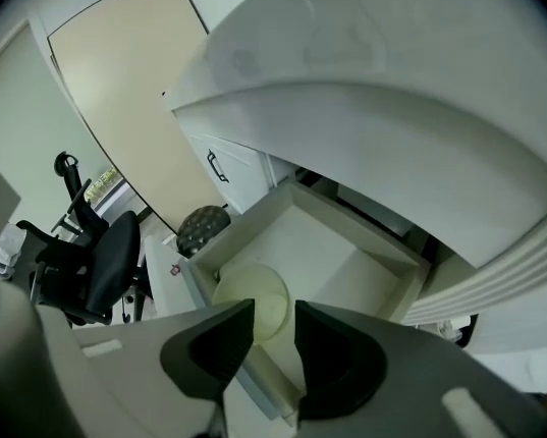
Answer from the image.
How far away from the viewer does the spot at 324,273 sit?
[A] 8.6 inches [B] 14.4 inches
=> A
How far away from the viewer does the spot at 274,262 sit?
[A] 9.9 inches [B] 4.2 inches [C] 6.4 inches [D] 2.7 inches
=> A
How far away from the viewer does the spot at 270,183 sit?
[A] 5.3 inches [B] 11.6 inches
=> B
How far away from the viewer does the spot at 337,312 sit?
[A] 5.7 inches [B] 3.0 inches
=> B
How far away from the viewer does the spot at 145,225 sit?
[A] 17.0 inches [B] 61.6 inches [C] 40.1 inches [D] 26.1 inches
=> B
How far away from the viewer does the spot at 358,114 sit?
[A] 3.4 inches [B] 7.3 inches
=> A
